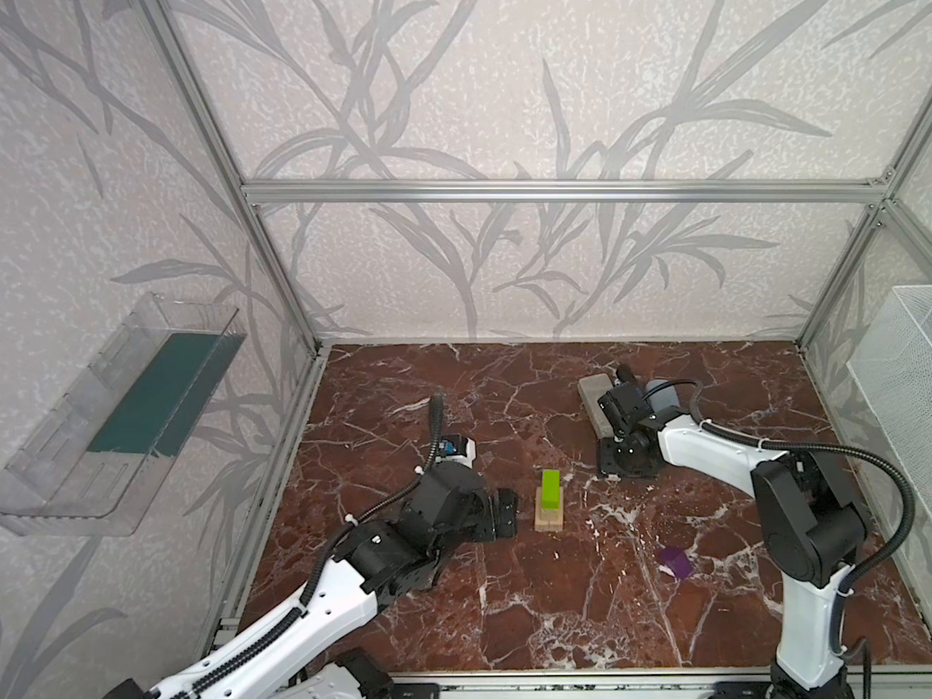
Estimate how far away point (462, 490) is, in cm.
58.1
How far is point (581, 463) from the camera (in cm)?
102.8
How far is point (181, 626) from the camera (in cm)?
83.0
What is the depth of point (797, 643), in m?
0.623
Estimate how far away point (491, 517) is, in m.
0.686
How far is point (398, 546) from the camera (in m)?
0.547
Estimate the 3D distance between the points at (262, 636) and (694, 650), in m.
0.631
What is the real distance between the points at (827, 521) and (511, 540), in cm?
54.0
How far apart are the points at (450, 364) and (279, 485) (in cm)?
43.6
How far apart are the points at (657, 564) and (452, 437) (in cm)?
44.8
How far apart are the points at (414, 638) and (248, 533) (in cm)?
41.0
